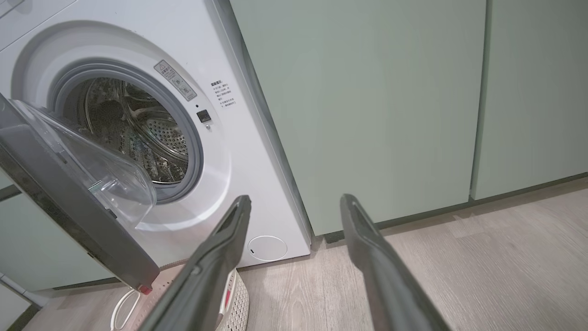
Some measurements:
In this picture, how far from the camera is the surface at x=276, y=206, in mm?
573 mm
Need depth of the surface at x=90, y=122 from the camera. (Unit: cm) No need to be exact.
57 cm
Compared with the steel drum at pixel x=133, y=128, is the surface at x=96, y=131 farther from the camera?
nope
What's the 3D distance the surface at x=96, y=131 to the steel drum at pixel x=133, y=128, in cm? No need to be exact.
16 cm
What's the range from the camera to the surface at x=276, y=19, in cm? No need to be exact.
37 cm
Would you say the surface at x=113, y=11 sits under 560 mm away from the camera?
yep
